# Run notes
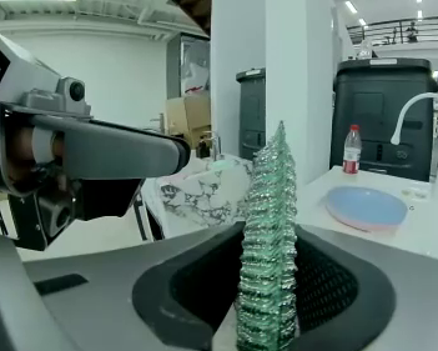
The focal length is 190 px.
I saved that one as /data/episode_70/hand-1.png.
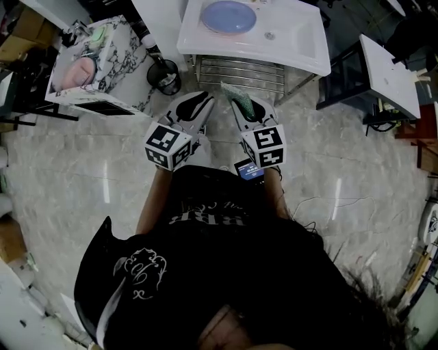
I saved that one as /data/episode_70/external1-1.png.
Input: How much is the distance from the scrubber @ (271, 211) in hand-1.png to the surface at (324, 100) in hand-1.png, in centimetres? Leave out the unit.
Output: 80.4
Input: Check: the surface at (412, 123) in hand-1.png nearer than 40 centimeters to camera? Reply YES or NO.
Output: NO
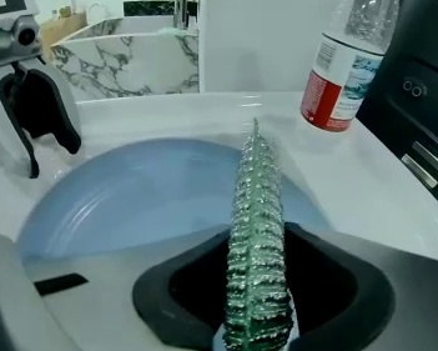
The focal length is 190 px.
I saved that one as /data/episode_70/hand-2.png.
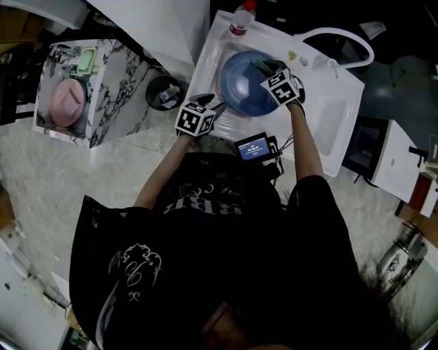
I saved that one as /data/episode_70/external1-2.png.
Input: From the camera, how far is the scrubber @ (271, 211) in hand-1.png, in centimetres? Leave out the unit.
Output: 7.4
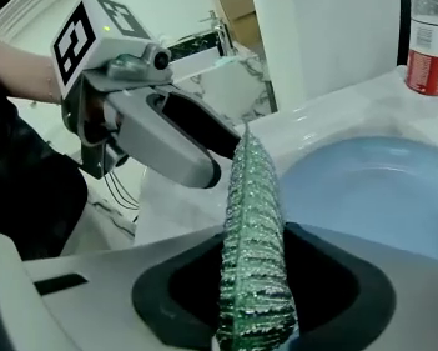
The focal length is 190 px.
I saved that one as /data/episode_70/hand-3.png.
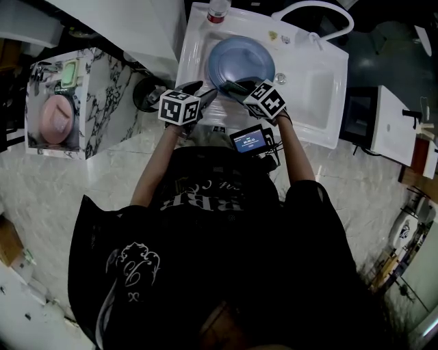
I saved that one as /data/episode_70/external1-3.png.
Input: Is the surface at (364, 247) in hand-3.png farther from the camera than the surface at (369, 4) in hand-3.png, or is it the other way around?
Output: surface at (369, 4) in hand-3.png
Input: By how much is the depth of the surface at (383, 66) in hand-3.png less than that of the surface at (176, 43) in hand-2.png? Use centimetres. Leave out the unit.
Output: 21.8
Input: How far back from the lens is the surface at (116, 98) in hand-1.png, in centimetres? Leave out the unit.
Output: 330.1
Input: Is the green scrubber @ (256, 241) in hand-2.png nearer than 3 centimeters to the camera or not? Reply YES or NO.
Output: NO
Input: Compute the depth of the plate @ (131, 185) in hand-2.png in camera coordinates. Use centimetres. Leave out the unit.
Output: 18.7
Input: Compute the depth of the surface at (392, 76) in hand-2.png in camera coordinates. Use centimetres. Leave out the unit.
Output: 27.1
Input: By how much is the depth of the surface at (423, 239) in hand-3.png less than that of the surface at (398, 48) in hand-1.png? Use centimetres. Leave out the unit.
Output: 286.3
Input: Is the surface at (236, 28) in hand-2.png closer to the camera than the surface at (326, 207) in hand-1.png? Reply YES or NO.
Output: YES
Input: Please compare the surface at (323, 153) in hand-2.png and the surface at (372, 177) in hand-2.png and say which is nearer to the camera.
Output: surface at (372, 177) in hand-2.png
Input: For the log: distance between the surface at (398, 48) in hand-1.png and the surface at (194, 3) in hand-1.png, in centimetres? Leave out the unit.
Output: 568.7
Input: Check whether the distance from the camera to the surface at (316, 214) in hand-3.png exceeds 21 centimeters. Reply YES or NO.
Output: NO
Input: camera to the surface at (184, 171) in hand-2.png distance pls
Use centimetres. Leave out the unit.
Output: 19.4
